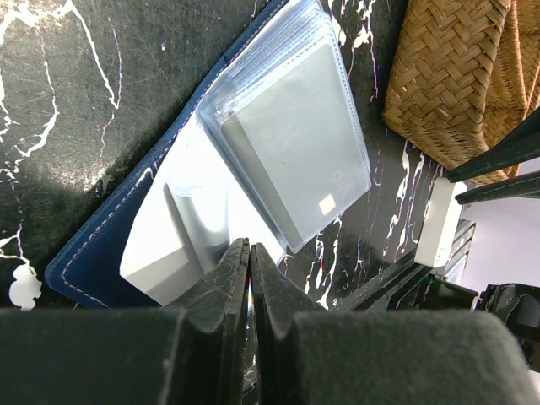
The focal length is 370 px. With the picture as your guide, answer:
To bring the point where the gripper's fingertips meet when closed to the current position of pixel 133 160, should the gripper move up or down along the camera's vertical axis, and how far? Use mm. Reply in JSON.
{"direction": "up", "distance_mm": 33}

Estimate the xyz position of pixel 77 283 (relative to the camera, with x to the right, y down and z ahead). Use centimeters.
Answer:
(-5.8, 2.4, 10.6)

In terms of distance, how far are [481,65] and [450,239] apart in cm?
27.9

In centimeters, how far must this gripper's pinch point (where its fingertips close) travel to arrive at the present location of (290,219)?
3.4

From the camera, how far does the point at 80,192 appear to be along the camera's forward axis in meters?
0.11

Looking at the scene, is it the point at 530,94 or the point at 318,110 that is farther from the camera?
the point at 530,94

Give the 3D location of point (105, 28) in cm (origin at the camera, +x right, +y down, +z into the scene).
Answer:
(-4.8, -5.1, 10.5)

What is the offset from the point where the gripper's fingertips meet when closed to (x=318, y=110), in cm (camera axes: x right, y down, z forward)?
(2.9, -5.7, 0.1)

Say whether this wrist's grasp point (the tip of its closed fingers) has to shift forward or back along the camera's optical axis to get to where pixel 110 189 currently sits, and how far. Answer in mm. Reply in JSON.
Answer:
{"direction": "back", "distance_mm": 32}

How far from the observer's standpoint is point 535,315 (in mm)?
382

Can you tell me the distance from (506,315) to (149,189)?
0.42 meters

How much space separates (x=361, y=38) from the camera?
22.3cm

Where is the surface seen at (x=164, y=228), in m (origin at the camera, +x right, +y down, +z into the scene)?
(-0.036, 0.009, 0.123)

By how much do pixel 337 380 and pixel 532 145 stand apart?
0.533 feet

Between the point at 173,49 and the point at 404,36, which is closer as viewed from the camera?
the point at 173,49

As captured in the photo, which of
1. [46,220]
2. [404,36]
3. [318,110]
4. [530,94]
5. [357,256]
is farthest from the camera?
[530,94]

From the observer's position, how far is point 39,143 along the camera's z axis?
9.8 centimetres

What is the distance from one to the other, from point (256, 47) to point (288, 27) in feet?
0.05

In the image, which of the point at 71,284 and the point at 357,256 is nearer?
the point at 71,284

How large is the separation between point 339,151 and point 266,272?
8.5 centimetres

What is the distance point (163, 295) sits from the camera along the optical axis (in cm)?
12.8

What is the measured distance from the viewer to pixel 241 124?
133 millimetres

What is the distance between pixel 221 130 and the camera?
131 mm

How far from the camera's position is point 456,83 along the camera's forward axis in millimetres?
231

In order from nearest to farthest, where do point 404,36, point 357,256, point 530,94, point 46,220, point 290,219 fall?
1. point 46,220
2. point 290,219
3. point 404,36
4. point 357,256
5. point 530,94

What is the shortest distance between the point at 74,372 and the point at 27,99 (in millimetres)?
90

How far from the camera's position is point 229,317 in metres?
0.08
